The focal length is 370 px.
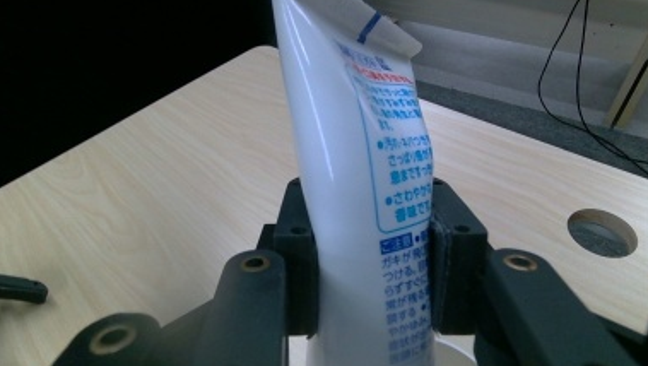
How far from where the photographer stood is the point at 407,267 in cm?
8.1

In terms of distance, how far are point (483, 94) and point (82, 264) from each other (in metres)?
1.532

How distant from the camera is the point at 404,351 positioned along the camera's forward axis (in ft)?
0.272

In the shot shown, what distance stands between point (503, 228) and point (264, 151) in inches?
10.50

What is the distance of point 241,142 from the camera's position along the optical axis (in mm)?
456

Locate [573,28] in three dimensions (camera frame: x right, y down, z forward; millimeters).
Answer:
(795, -493, 1159)

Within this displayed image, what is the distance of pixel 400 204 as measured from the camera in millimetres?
81

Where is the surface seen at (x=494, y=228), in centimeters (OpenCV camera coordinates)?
(14.9, 3.9, 32.0)

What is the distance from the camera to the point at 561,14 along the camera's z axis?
1.154 meters

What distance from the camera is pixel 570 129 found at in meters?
1.321

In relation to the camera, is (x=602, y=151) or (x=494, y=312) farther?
(x=602, y=151)

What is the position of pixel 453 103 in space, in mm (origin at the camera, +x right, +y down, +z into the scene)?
(538, -329, 1526)

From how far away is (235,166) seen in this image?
0.428 metres

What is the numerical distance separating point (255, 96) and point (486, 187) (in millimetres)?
330

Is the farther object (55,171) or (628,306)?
(55,171)

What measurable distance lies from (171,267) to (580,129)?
1466 millimetres

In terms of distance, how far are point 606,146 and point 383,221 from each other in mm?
1503

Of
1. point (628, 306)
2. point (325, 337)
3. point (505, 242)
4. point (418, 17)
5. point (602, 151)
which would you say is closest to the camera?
point (325, 337)

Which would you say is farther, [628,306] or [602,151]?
[602,151]

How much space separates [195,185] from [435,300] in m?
0.371

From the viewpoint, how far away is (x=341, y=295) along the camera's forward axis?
0.081m

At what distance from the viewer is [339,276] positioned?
0.080 m

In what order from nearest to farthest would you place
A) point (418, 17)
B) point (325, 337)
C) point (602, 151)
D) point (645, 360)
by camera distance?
point (645, 360), point (325, 337), point (602, 151), point (418, 17)
